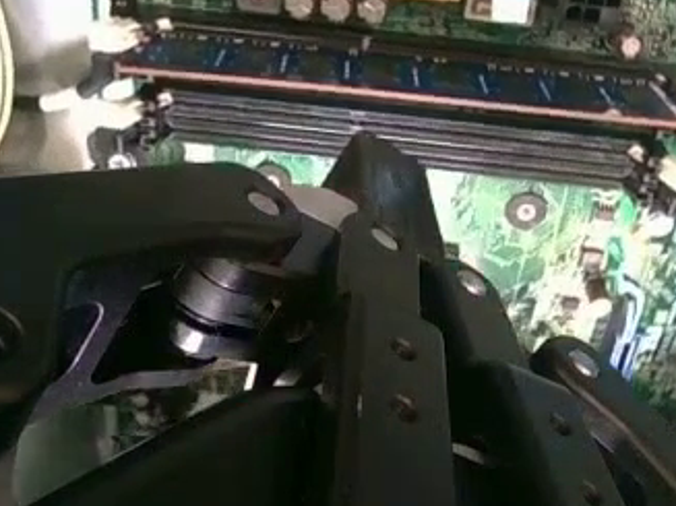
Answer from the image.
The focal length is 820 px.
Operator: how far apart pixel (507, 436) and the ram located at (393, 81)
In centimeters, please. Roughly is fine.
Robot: 11
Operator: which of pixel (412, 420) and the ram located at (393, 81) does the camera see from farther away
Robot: ram located at (393, 81)
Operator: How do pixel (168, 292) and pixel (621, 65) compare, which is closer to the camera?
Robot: pixel (168, 292)
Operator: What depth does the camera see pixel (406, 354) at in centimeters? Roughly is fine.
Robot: 9
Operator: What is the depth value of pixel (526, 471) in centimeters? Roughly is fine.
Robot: 8
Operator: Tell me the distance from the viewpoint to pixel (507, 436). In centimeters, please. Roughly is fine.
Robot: 9
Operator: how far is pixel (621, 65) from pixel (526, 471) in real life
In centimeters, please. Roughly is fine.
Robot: 15
